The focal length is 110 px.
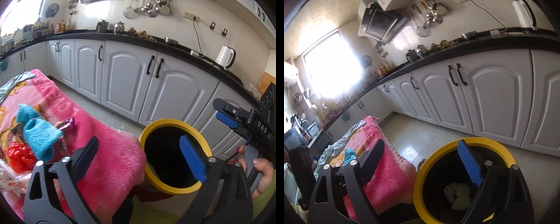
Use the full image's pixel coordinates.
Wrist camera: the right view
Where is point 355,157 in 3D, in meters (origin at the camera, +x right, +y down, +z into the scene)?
(-0.233, 0.158, 0.298)

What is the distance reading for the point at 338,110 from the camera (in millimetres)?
1700

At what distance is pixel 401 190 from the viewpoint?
210 millimetres

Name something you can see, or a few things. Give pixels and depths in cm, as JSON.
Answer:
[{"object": "blanket", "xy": [386, 174], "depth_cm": 26.0}, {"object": "bin", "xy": [420, 179], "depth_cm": 25.7}]

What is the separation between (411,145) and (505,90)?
1.06 metres

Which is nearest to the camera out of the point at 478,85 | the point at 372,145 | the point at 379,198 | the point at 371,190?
the point at 379,198

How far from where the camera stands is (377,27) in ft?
3.68

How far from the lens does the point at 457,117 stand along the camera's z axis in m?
0.77

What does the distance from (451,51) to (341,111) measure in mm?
1871

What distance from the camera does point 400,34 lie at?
4.096ft

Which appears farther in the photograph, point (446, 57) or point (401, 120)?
point (401, 120)

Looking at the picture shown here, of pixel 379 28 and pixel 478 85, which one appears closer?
pixel 478 85

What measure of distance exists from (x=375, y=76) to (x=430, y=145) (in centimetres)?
196.5

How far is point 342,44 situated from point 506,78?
9.771ft

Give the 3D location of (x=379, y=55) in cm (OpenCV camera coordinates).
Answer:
(-97.1, -135.7, 205.9)

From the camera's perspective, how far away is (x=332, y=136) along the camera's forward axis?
135.5cm

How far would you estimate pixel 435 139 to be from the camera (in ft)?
3.56

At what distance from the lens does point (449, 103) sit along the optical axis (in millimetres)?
732
